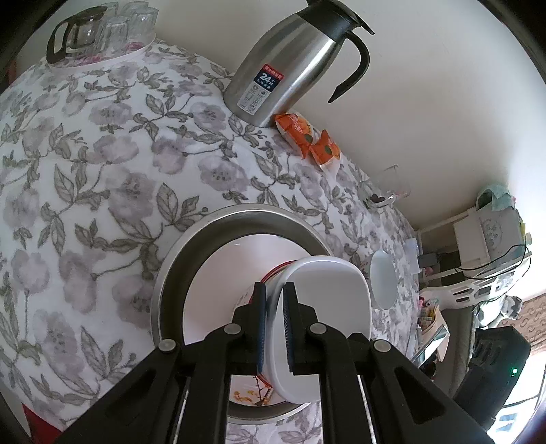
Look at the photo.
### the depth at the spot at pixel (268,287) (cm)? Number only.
12.5

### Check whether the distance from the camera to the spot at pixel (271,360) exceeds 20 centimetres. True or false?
false

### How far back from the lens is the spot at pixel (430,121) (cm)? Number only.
36.4

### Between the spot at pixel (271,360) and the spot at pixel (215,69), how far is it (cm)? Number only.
51.1

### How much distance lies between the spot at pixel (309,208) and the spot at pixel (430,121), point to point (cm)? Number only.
42.3

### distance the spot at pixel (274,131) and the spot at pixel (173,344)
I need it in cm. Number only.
38.9

